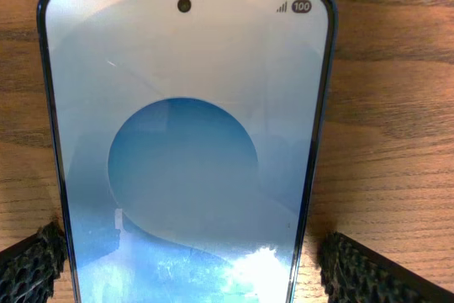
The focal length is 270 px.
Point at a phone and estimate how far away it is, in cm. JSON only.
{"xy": [186, 79], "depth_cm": 7.1}
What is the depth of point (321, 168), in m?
0.087
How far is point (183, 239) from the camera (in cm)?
8.5
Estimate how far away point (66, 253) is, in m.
0.099
